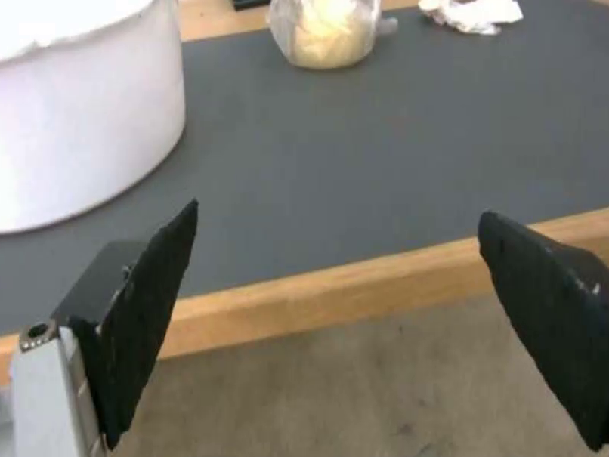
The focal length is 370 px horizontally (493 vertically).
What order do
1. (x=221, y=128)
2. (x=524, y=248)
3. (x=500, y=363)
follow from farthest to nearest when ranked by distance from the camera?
(x=500, y=363) > (x=221, y=128) > (x=524, y=248)

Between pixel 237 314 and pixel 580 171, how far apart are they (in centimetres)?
23.0

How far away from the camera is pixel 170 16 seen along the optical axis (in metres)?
0.26

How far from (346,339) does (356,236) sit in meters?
0.89

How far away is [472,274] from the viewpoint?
20.3 centimetres

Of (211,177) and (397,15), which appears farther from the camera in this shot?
(397,15)

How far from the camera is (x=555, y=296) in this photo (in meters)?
0.09

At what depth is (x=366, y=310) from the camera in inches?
8.12

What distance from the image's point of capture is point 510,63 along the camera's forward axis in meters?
0.36

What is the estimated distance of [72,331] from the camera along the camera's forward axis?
0.08 meters

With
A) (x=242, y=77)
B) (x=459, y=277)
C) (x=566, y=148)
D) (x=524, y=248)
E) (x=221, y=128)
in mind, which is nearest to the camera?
(x=524, y=248)

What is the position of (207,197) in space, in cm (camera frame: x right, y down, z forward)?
(-6.9, -1.6, 26.1)

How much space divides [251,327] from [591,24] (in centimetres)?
46.8

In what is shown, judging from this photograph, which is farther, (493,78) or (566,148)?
(493,78)

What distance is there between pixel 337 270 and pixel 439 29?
1.127 feet

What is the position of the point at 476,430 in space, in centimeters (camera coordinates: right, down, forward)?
(40.4, 35.7, 86.0)

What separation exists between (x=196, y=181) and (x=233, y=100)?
0.11 meters

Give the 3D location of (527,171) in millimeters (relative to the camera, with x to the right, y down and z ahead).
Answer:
(149, -28, 244)

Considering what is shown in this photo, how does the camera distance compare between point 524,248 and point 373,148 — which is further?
point 373,148

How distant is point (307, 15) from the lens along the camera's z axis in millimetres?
358

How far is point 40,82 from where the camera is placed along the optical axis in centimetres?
19.8

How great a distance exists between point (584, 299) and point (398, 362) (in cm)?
97.3

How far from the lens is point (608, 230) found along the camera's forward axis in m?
0.20
